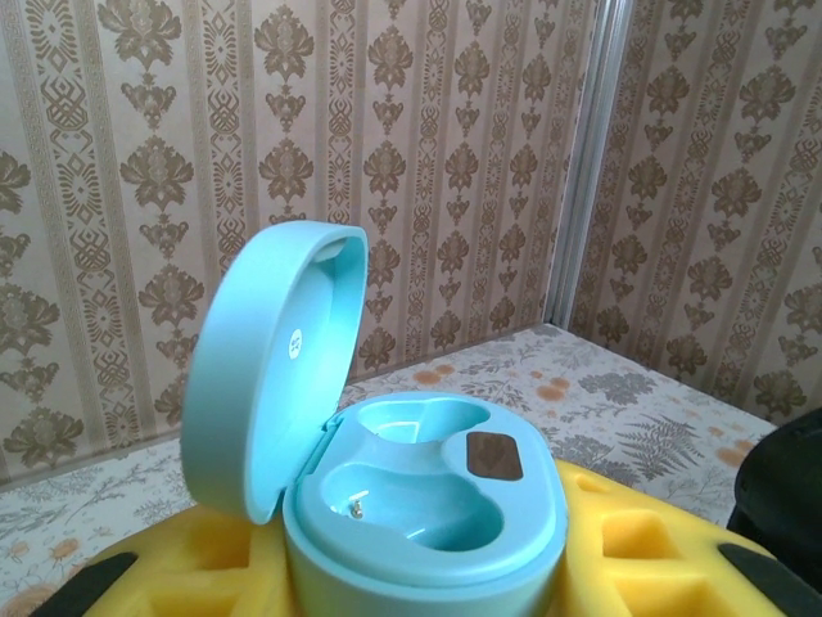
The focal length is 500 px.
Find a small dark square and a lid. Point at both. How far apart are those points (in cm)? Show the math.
Small dark square: pixel (492, 450), depth ≈ 7.9 cm
Lid: pixel (275, 386), depth ≈ 7.6 cm
Gap in the image plane ≈ 3.5 cm
Depth gap = 7.9 − 7.6 = 0.3 cm
Distance = √(gap in the image plane² + depth gap²) = √(3.5² + 0.3²) = 3.5 cm
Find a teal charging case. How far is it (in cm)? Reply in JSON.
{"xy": [420, 500], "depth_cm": 7.1}
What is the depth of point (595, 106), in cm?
86.8
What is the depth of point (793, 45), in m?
0.659
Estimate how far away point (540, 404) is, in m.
0.704
